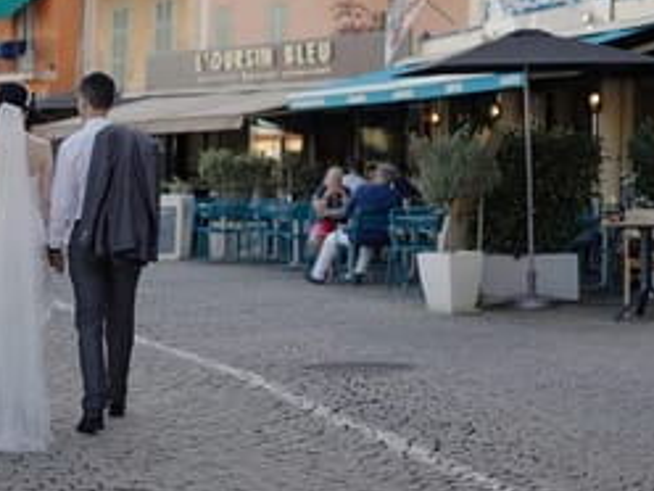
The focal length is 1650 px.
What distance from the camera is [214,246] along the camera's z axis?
2318 cm

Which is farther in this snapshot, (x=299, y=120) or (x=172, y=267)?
(x=299, y=120)

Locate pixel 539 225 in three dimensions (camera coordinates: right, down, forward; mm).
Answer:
(2006, -189, 15762)

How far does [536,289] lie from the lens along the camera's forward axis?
15.4 metres

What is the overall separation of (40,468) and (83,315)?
3.79 ft

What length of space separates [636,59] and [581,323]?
10.3ft

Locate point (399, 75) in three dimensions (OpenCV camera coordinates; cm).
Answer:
(89, -210, 2039)

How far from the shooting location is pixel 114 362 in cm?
796

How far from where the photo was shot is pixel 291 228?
69.2 ft

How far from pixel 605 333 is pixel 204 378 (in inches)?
161

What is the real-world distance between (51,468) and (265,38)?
88.7 ft

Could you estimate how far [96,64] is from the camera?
40309mm

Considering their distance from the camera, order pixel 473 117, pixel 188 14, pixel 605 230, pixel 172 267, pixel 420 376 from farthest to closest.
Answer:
pixel 188 14, pixel 473 117, pixel 172 267, pixel 605 230, pixel 420 376

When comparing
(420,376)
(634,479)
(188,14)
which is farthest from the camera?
(188,14)

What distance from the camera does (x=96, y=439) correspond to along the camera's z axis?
24.7 ft

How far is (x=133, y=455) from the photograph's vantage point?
7108mm

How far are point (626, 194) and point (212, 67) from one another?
1414 cm

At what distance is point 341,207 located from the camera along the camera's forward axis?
62.4ft

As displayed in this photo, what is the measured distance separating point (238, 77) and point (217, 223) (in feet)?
27.1

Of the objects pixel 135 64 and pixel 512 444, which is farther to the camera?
pixel 135 64

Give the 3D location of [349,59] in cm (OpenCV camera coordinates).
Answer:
(38, -316, 2810)

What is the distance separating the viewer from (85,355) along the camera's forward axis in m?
7.70

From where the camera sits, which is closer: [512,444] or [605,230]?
[512,444]
